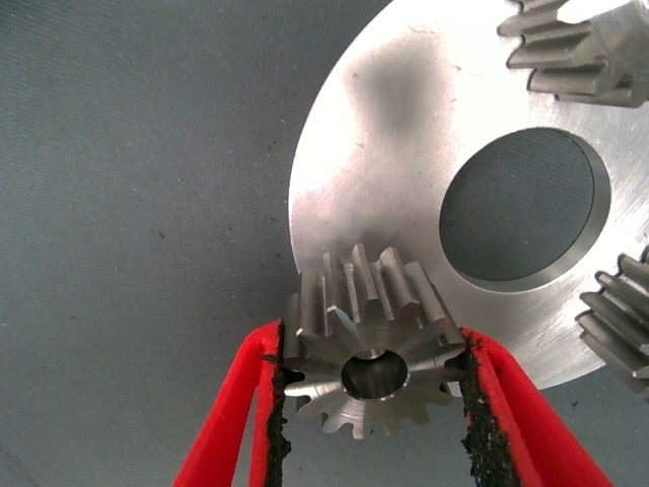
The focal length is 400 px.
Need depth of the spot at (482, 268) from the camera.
approximately 13.2 cm

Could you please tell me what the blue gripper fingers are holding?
The gripper fingers are actually red with black inner edges, and they are holding a metal gear.

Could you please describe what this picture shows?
Red gripper fingers hold a shiny metal gear at the edge of a round metal disc with a hole in it, with two more gears at the right, all over a dark grey surface.

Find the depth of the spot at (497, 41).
approximately 9.7 cm

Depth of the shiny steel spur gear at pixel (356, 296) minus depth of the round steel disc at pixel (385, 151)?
approximately -2.1 cm

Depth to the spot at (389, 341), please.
approximately 8.4 cm

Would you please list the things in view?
Three metal gears, a round metal disc with a hole, red gripper fingers, a dark grey surface

